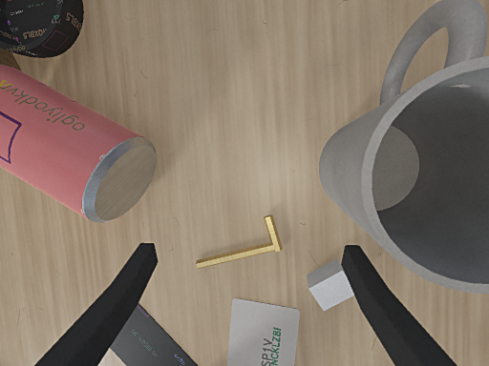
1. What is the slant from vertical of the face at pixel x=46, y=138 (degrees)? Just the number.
70
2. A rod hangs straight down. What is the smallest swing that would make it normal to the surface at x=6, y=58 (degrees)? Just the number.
90
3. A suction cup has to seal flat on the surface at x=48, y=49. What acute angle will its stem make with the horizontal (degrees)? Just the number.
7
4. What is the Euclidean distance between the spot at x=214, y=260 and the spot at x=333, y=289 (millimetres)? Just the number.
89
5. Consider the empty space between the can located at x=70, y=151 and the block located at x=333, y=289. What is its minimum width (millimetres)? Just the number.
142
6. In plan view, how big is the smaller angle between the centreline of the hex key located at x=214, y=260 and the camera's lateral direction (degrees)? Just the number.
17
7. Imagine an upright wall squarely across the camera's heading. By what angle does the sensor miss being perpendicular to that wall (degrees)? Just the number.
11
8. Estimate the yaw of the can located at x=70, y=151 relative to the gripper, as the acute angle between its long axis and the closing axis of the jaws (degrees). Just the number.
27
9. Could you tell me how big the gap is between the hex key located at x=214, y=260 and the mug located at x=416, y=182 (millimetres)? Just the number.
42
